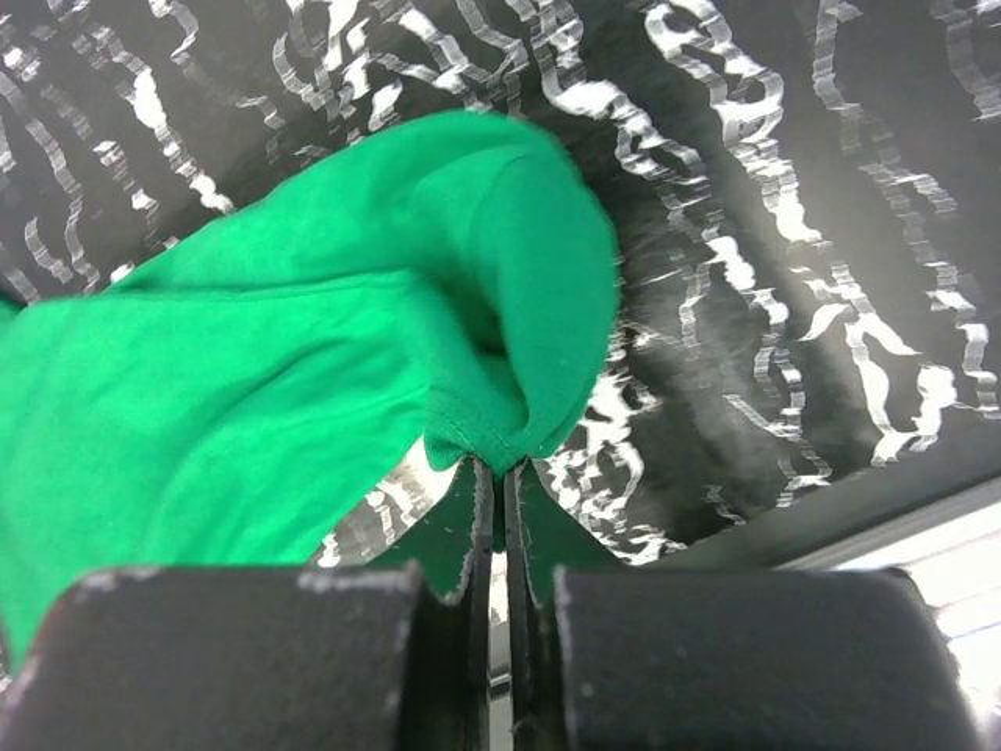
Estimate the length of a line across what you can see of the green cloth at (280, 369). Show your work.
True size ≈ 17.2 cm
Edges: (214, 220), (344, 514)
Apparent size = sqrt((344 - 214)^2 + (514 - 220)^2) = 321 px
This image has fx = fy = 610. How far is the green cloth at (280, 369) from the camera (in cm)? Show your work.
Depth = focal length * true size / apparent size = 610 * 17.2 / 321 = 32.7 cm
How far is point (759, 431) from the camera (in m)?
0.317
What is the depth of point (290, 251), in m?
0.306
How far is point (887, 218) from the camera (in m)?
0.287
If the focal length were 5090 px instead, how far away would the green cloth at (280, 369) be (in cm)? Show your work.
Depth = focal length * true size / apparent size = 5090 * 17.2 / 321 = 272.7 cm
